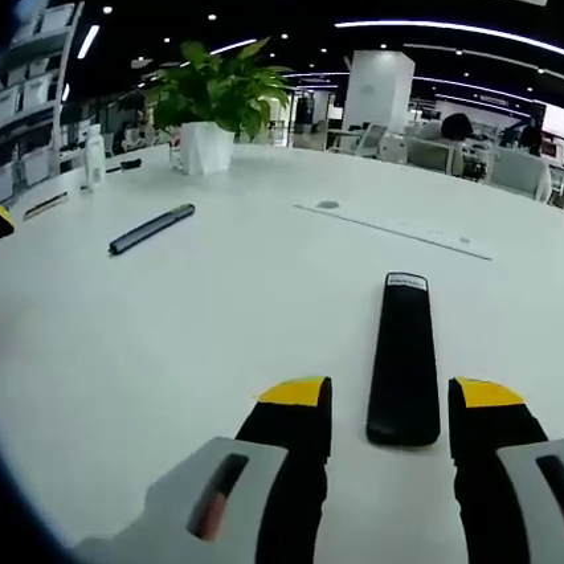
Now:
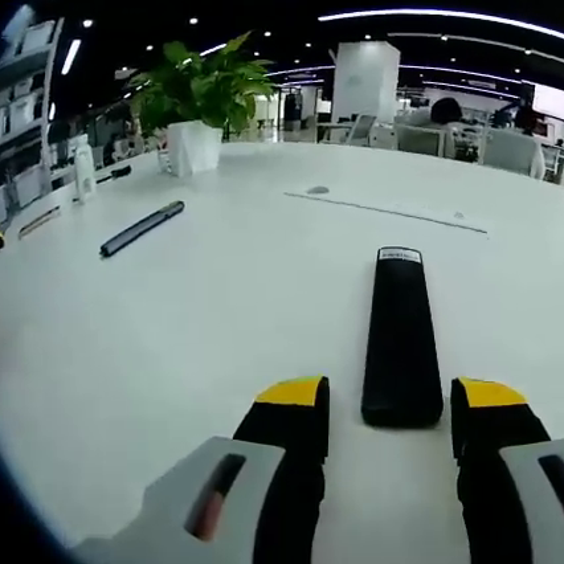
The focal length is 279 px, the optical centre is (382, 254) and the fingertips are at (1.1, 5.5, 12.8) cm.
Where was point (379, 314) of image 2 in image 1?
[385, 341]
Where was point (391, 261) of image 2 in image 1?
[398, 287]
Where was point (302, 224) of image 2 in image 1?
[311, 238]
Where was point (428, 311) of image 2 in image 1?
[431, 337]
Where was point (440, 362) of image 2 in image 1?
[439, 384]
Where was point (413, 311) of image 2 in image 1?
[418, 338]
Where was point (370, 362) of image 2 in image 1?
[375, 386]
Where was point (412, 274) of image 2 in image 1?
[418, 301]
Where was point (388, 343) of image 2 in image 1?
[393, 368]
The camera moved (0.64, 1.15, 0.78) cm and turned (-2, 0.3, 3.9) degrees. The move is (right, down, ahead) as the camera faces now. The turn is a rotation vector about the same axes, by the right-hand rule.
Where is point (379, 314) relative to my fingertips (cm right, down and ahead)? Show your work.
Match in image 1: (385, 341)
Lens distortion: too large to triangulate
Depth by eye ≈ 16.4 cm
Right of the camera = (x − centre x) × depth ÷ focal length = (379 − 382) × 16.4 ÷ 279 = -0.2 cm
Down from the camera = (y − centre y) × depth ÷ focal length = (314 − 254) × 16.4 ÷ 279 = 3.5 cm
From the fingertips = (right, down, depth) − fingertips = (-0.2, 3.5, 16.4) − (1.1, 5.5, 12.8) = (-1.3, -2.0, 3.6) cm
Between the fingers? no
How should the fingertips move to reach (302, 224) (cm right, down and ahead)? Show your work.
Match in image 1: (311, 238)
Lens distortion: too large to triangulate
Depth by eye ≈ 29.9 cm
Right of the camera ≈ -8.8 cm
Down from the camera ≈ -3.3 cm
From the fingertips = (right, down, depth) − fingertips = (-8.8, -3.3, 29.9) − (1.1, 5.5, 12.8) = (-9.9, -8.8, 17.1) cm
Between the fingers? no
